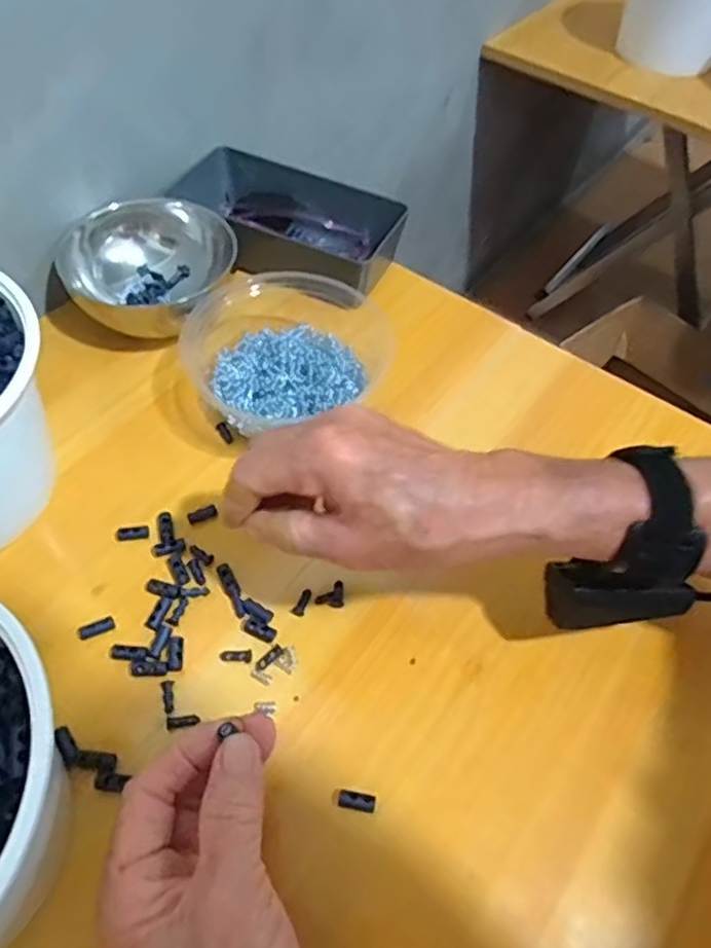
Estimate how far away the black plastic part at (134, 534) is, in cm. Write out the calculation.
Opposite edges: (114, 535), (149, 532)
Actual span ≈ 2.2 cm
Apparent span = sqrt((149 - 114)^2 + (535 - 532)^2) = 35 px
Focal length ≈ 660 px
Depth = focal length * actual span / apparent span = 660 * 2.2 / 35 = 41.5 cm
